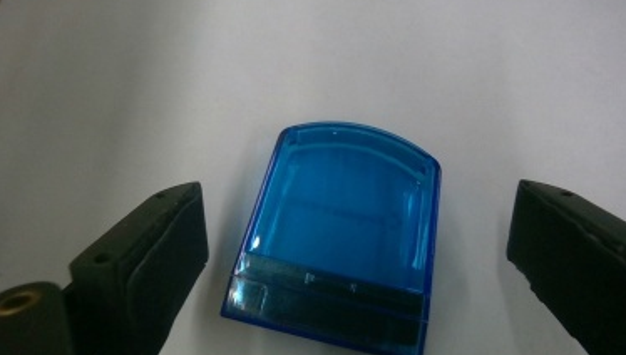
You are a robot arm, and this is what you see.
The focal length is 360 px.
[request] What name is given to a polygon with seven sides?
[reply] A heptagon
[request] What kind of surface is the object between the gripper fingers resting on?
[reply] It is resting on a plain, pale whitish-grey surface.
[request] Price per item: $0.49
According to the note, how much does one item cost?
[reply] $0.49
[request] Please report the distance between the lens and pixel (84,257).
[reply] Roughly 6.1 centimetres.
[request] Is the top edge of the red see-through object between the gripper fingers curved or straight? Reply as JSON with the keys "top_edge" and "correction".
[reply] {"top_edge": "curved", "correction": "The see-through object is blue, not red."}
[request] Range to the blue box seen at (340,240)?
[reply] Roughly 9.9 centimetres.
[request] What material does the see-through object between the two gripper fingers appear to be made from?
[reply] It appears to be made of translucent plastic.
